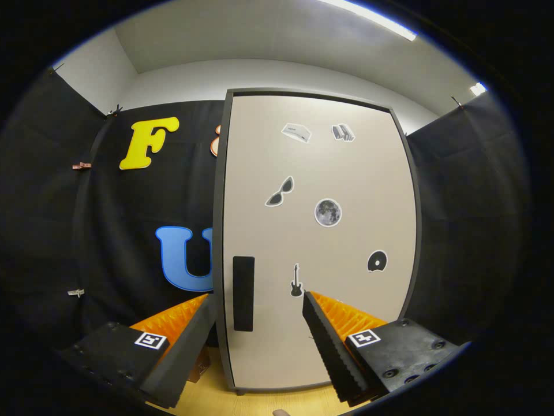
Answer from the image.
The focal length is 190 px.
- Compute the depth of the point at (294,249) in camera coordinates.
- approx. 27.0 cm
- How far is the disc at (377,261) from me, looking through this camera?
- approx. 27.4 cm
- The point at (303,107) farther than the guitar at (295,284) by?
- approx. 5.1 cm
